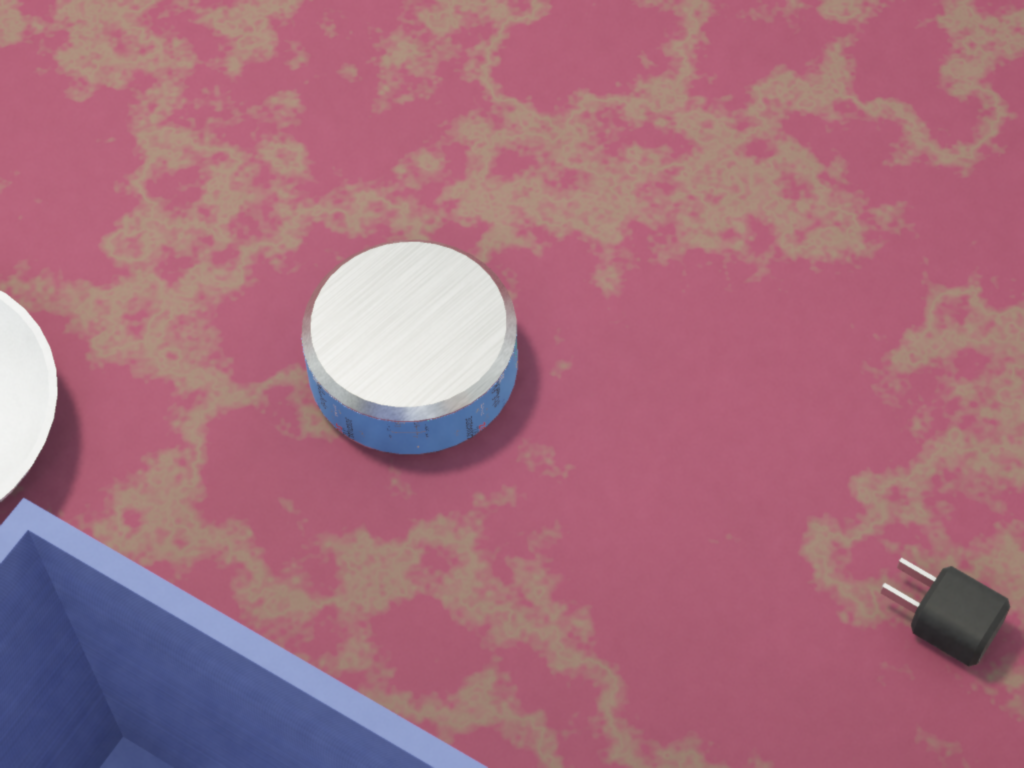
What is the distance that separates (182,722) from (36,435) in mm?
162

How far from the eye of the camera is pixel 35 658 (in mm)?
678

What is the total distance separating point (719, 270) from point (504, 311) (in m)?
0.105

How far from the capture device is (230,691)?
0.647 metres

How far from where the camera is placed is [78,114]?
3.046ft

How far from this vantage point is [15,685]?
0.674m

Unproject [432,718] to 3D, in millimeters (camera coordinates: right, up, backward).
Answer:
(-29, -124, -780)

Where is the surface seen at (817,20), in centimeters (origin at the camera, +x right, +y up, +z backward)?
(13.8, 16.4, -95.1)

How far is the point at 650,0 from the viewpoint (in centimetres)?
95.8

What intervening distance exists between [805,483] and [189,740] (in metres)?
0.263

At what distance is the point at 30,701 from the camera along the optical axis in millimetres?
690

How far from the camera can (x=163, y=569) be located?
813mm

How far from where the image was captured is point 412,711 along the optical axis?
78.2 cm

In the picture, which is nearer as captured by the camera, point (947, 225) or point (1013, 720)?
point (1013, 720)

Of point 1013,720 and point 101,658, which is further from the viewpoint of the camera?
point 1013,720

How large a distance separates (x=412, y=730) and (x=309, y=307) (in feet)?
0.904

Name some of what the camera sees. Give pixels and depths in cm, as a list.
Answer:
- charger (953,612): 77.5 cm
